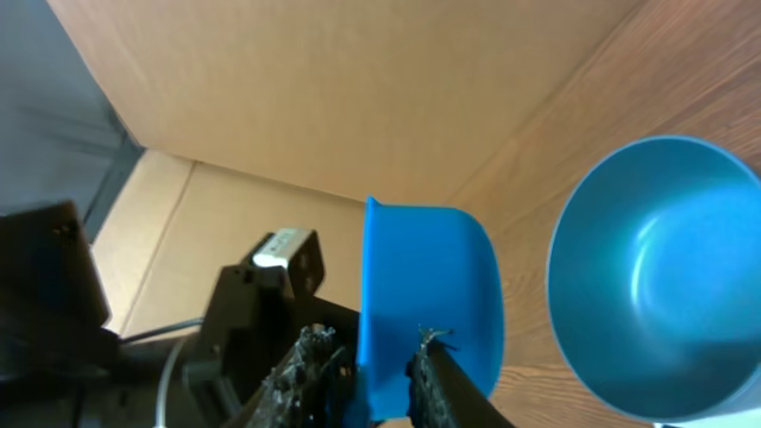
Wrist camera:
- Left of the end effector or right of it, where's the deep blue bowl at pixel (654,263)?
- Right.
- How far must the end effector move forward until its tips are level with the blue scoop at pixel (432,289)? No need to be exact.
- Approximately 28 millimetres.
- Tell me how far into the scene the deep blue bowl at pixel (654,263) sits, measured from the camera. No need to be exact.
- Approximately 290 millimetres.
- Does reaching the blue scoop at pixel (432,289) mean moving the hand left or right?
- Right.
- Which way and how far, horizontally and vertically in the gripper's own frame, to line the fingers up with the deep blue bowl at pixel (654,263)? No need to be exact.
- Right by 209 millimetres and down by 85 millimetres.
